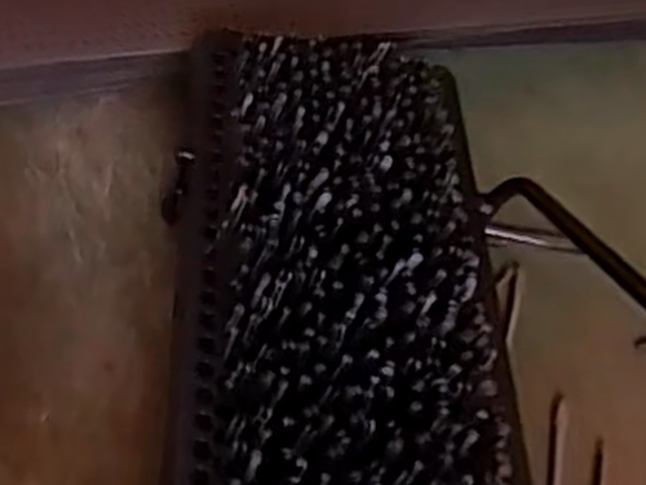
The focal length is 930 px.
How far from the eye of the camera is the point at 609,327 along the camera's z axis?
0.577 meters

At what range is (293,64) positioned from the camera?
511 millimetres

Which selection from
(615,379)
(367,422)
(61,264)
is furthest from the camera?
(615,379)

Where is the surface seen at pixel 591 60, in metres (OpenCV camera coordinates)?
(0.182, -0.132, 0.722)

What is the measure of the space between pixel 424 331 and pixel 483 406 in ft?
0.123

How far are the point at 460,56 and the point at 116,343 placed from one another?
0.337 metres

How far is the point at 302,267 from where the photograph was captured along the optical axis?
43.0 cm

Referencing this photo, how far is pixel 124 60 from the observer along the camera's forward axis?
54.7 cm

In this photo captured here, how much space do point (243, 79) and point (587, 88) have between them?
304mm

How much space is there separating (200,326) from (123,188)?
136mm

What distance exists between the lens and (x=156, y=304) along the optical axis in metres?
0.494

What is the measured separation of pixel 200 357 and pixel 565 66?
413 millimetres

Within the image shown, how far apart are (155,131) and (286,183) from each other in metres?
0.132

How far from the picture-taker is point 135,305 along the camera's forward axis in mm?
492

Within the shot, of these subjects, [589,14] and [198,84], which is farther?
[589,14]

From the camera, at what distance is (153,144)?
1.791ft

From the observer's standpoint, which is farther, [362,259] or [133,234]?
[133,234]

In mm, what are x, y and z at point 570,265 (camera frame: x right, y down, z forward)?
(137, 11, 600)

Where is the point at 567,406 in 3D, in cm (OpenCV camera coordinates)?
(11.9, 8.3, 53.6)

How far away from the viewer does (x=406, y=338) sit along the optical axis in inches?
16.65

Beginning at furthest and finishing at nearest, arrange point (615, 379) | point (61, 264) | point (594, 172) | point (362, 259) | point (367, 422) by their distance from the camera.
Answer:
1. point (594, 172)
2. point (615, 379)
3. point (61, 264)
4. point (362, 259)
5. point (367, 422)

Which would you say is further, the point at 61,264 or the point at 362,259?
the point at 61,264

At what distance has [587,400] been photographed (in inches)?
21.39
